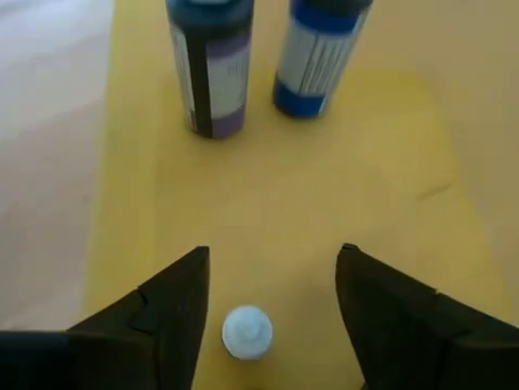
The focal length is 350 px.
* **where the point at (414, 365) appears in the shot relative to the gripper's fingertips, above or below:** Below.
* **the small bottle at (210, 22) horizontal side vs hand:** Left.
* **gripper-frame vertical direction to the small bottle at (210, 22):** Up.
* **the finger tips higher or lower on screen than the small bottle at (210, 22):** Lower.
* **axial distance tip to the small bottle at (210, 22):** 2 inches.
